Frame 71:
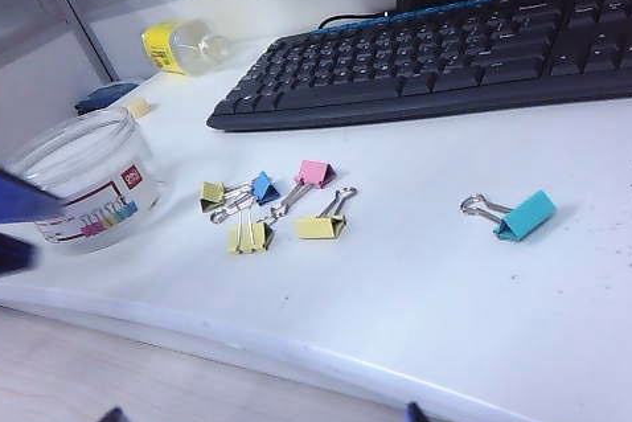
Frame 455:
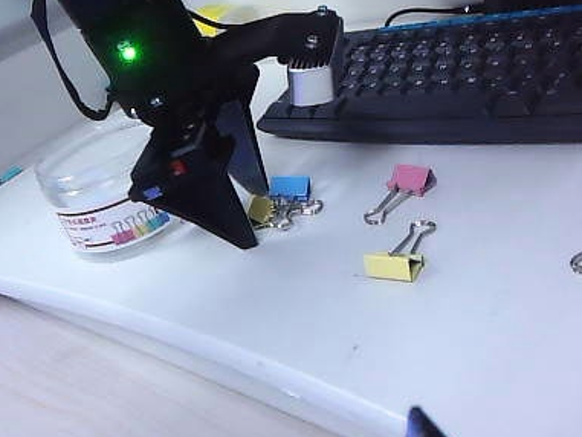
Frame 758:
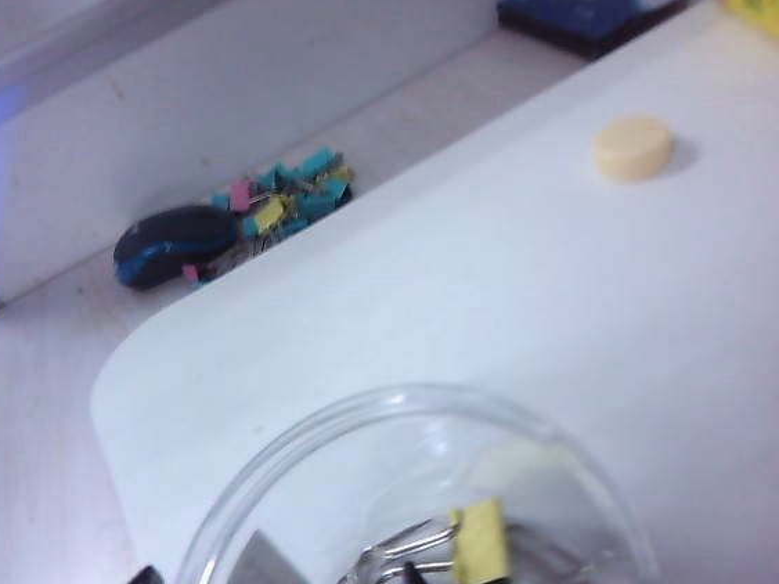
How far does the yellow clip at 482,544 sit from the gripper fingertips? Roughly 10.1 centimeters.
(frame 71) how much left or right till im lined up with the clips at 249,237 Should be 4.3 centimeters left.
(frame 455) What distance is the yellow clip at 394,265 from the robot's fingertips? I'd put it at 25.8 centimeters.
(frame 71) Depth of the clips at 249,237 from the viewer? I'd estimate 36.0 centimeters.
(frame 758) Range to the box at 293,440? The box at 293,440 sits about 16.4 centimeters away.
